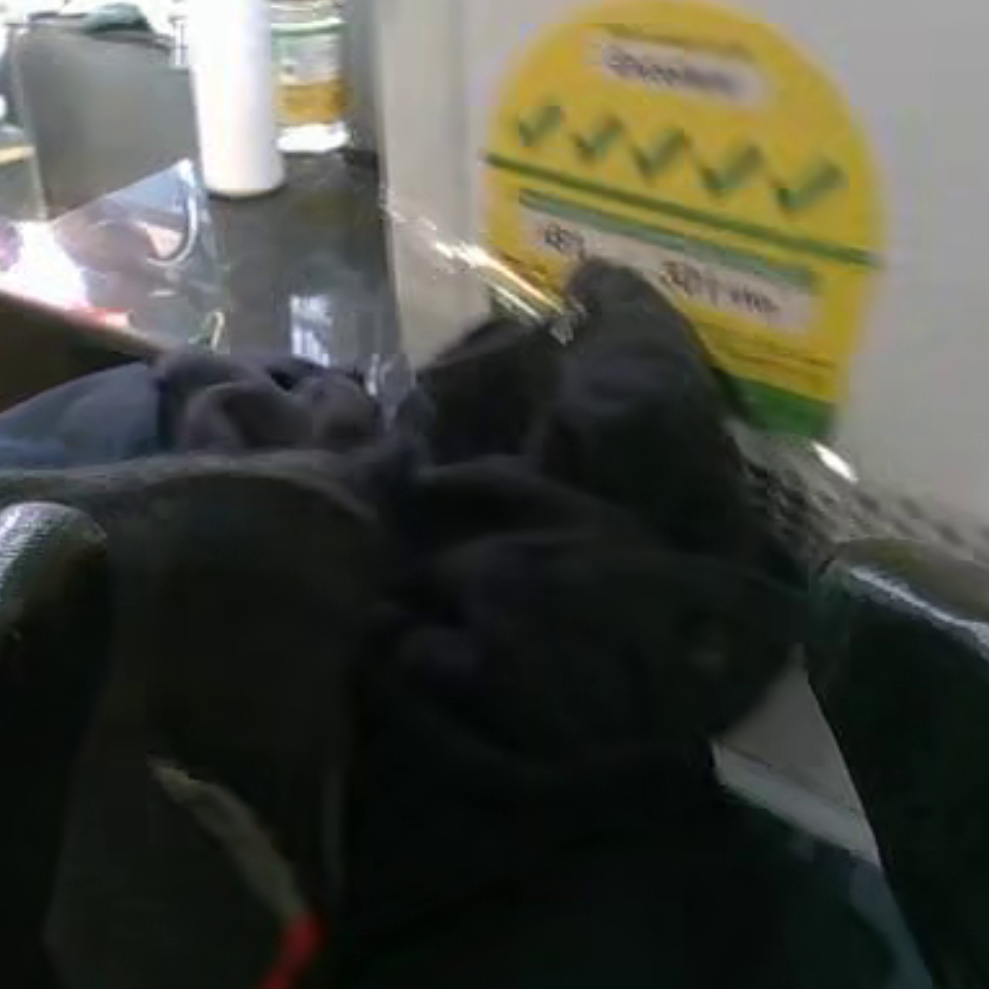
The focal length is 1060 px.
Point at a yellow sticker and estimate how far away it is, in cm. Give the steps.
Position in the image: (683, 197)
Opposite edges: (514, 66), (873, 286)
Span in pixels = √((873 − 514)² + (286 − 66)²) = 421 px
True span ≈ 8.3 cm
Depth = focal length × true span ÷ span in pixels = 1060 × 8.3 ÷ 421 = 20.9 cm
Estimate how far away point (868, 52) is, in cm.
16.3
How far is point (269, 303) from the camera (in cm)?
61.4
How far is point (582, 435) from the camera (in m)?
0.194
